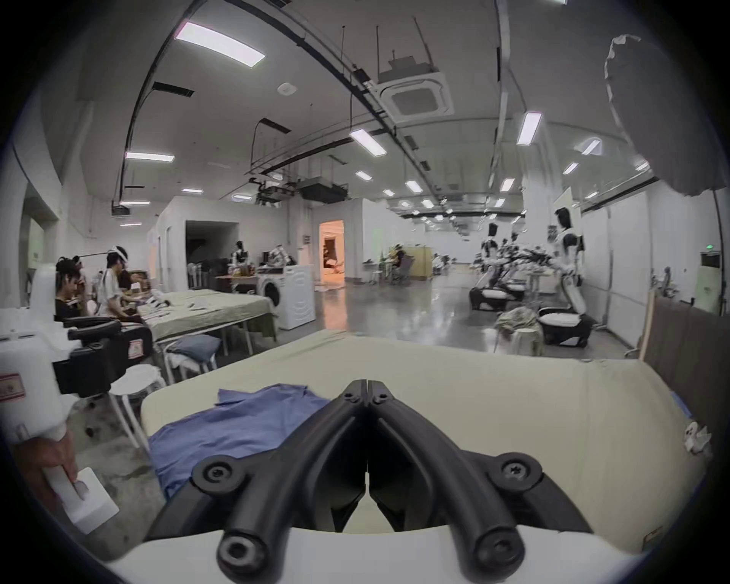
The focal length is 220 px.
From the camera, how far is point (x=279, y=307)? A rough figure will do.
9ft
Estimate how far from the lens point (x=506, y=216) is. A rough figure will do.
23ft
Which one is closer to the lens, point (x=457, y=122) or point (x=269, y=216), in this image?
point (x=457, y=122)
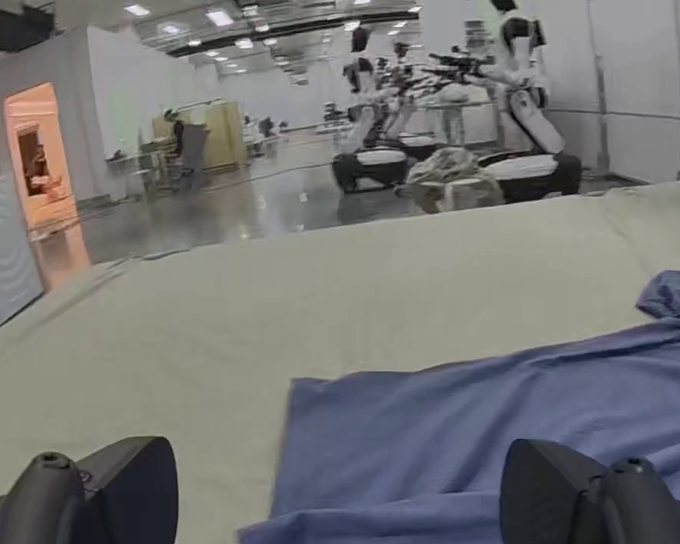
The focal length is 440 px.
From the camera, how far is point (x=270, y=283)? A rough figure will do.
3ft
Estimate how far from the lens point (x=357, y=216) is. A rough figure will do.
11ft
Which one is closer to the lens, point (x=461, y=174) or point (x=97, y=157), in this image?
point (x=461, y=174)
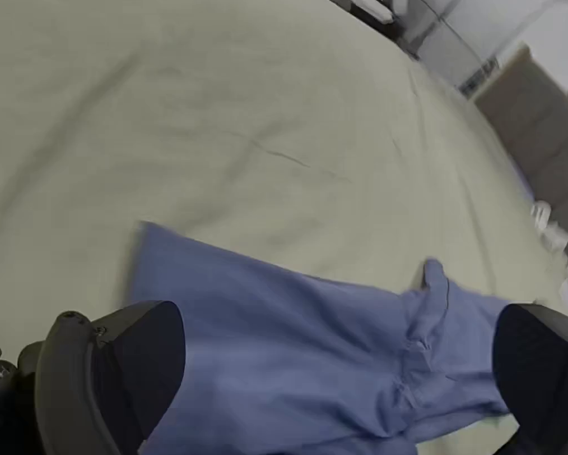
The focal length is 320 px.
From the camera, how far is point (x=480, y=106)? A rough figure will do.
4ft
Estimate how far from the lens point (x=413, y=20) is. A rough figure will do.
10ft
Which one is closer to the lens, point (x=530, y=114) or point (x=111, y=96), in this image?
point (x=111, y=96)
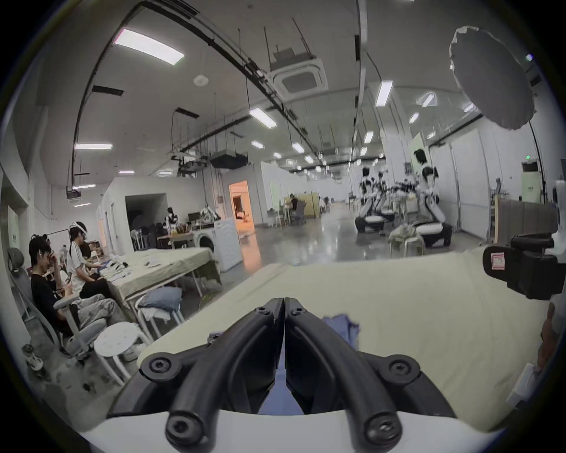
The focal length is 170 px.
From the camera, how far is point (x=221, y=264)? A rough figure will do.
8ft
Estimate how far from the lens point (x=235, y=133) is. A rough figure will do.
25ft
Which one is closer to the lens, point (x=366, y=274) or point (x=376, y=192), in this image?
point (x=366, y=274)
